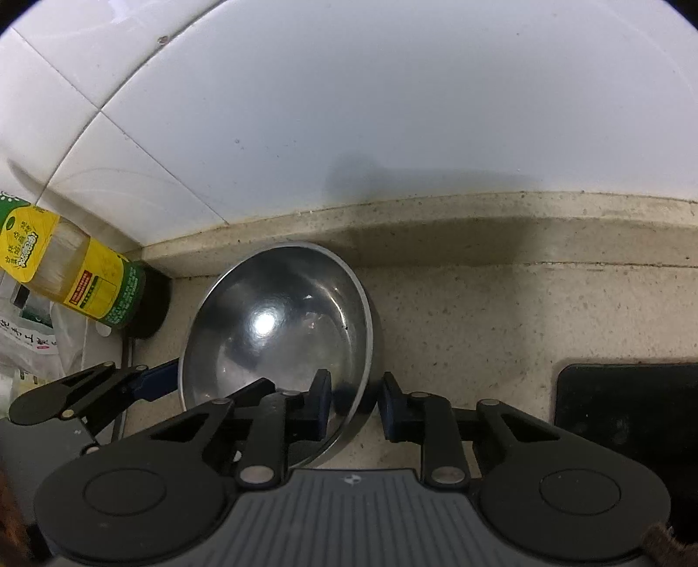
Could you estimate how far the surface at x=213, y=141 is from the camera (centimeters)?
13.4
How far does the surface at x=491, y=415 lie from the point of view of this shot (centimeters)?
7.9
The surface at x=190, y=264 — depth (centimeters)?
24.3
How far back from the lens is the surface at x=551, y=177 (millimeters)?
118
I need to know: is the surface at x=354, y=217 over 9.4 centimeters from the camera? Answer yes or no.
Yes.
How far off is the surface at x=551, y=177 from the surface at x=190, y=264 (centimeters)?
25.7
